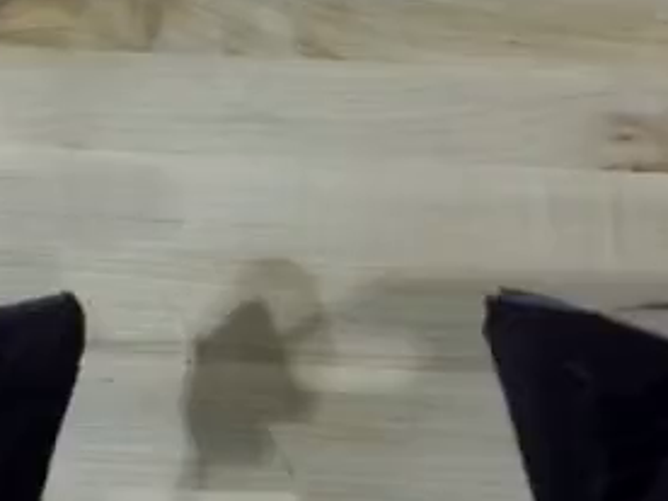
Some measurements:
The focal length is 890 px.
| real distance pixel (373, 323) to pixel (497, 6) | 154 mm |
| pixel (141, 373) distance to camera | 383 mm |
| camera depth of pixel (635, 223) | 396 mm |
| distance camera to pixel (497, 6) | 406 mm |
| camera depth of pixel (204, 240) | 390 mm |
| pixel (615, 170) range from camera | 399 mm |
| camera depth of pixel (373, 323) | 388 mm |
